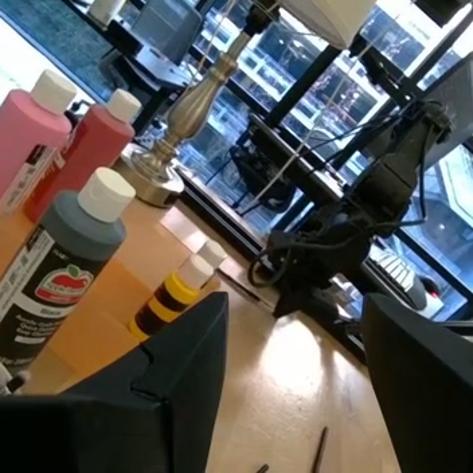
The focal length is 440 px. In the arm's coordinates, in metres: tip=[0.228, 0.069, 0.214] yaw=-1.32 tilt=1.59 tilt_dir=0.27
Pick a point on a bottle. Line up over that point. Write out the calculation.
Bottle: at (71, 243)
Going straight down, the gripper lands: below the image
Offset right in the image ≈ -0.068 m
Offset up in the image ≈ 0.141 m
Image right, in the arm's axes = (cos(yaw), sin(yaw)) = (cos(-1.32), sin(-1.32)) = (0.248, -0.969)
Image up, in the arm's axes = (-sin(yaw), cos(yaw)) = (0.969, 0.248)
Move = offset right × image right + offset up × image up = -0.068 × (0.248, -0.969) + 0.141 × (0.969, 0.248) = (0.120, 0.101) m
New position = tip + move = (0.228, 0.069) + (0.120, 0.101) = (0.348, 0.170) m
Length of the move = √(0.120² + 0.101²) = 0.157 m
Lined up before moving (within 0.02 m)? 0.157 ≥ 0.02, so no
